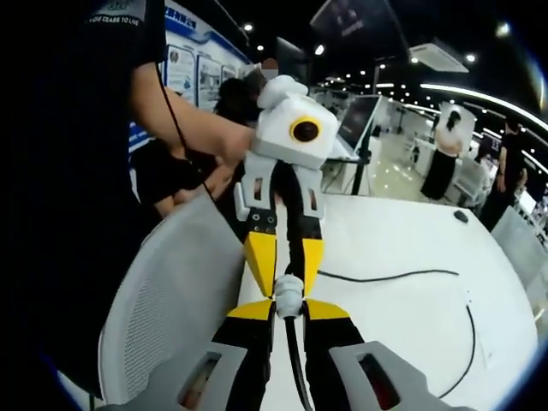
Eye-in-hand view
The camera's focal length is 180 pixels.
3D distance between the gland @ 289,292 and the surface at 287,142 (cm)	12.7
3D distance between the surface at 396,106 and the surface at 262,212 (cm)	637.3
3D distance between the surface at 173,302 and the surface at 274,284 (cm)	20.8
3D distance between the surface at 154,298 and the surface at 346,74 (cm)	601.0
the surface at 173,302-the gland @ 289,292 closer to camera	gland @ 289,292
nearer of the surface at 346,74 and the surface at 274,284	surface at 274,284
